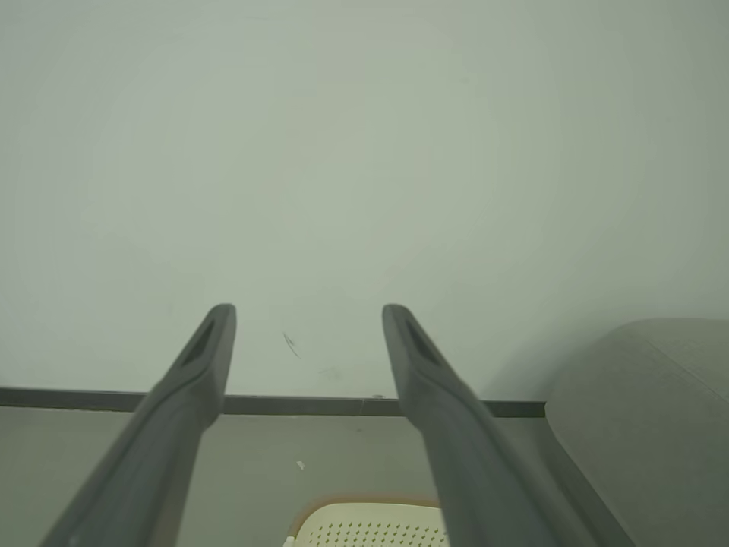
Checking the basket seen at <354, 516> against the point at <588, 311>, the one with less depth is the basket seen at <354, 516>.
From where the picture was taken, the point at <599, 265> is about 26.4 inches away.
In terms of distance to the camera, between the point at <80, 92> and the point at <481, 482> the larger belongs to the point at <80, 92>.
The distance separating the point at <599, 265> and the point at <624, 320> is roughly 6.1 inches.
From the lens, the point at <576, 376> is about 25.4 inches away.
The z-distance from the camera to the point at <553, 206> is 23.6 inches.
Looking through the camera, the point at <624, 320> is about 29.4 inches away.
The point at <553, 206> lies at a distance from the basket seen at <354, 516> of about 20.1 inches.
